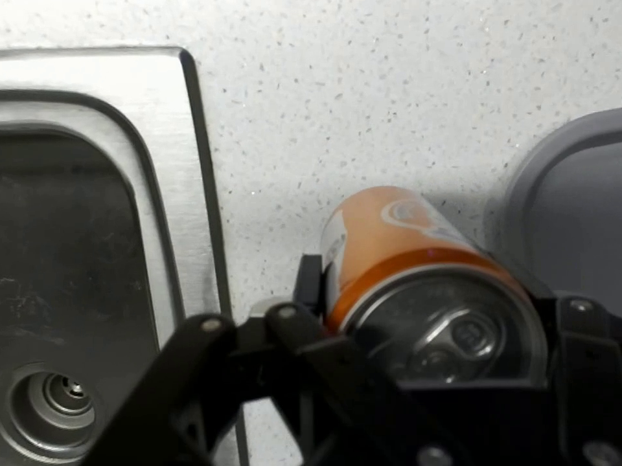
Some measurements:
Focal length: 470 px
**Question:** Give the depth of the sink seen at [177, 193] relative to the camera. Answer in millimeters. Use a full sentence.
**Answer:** The sink seen at [177, 193] sits 274 millimeters from the camera.

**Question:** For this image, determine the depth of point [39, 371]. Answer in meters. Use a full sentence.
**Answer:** The distance from the camera to point [39, 371] is 0.474 meters.

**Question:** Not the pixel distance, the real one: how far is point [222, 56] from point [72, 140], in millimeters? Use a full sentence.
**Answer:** The actual distance between point [222, 56] and point [72, 140] is close to 104 millimeters.

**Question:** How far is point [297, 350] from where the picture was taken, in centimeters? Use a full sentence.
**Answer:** Point [297, 350] lies at roughly 10.3 centimeters from the camera.

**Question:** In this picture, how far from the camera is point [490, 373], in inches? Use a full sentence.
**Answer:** From the viewpoint of this photo, point [490, 373] is 5.4 inches away.

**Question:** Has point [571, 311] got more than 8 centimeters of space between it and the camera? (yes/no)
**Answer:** Yes

